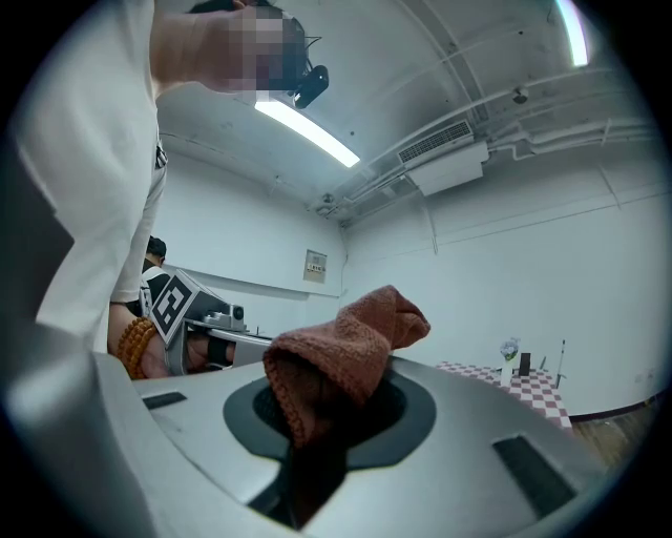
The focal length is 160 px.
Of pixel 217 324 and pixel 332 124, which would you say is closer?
pixel 217 324

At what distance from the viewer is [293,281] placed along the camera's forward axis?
8.087ft

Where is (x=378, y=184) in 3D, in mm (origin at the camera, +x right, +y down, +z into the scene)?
(623, -1249, 2164)

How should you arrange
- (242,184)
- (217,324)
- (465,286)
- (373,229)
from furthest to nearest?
(373,229)
(242,184)
(465,286)
(217,324)

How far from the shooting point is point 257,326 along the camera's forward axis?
2.038 meters

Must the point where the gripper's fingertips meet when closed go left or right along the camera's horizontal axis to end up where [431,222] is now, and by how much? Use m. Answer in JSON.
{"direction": "right", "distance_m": 1.305}

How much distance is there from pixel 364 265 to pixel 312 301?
109.3cm

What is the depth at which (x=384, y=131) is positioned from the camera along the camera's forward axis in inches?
62.20

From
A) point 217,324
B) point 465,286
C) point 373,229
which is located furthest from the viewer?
point 373,229

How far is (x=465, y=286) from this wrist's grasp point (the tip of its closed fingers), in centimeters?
199.5

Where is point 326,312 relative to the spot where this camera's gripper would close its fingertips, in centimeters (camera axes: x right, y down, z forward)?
(-18.0, 73.6, 268.8)

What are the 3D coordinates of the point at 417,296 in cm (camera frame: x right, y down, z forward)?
(103.5, 36.2, 189.7)

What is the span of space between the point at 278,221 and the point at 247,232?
0.545 meters

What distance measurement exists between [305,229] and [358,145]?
1.568 m

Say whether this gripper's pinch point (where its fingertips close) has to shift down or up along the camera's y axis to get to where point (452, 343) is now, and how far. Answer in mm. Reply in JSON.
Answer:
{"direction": "down", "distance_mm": 759}

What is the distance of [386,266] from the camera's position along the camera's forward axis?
2.387m

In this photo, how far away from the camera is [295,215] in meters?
2.631

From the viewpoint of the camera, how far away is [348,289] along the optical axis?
291.9 centimetres

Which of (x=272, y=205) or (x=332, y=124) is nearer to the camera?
(x=332, y=124)

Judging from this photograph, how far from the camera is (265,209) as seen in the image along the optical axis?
2285 millimetres

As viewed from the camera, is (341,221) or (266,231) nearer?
(266,231)

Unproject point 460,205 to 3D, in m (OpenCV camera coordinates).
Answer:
(1.613, -0.823, 1.690)

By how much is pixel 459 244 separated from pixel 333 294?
2.158m

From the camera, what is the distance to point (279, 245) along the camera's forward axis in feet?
7.832

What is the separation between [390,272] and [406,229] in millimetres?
702

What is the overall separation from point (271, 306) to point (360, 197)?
2194 mm

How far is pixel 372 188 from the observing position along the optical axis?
225.3cm
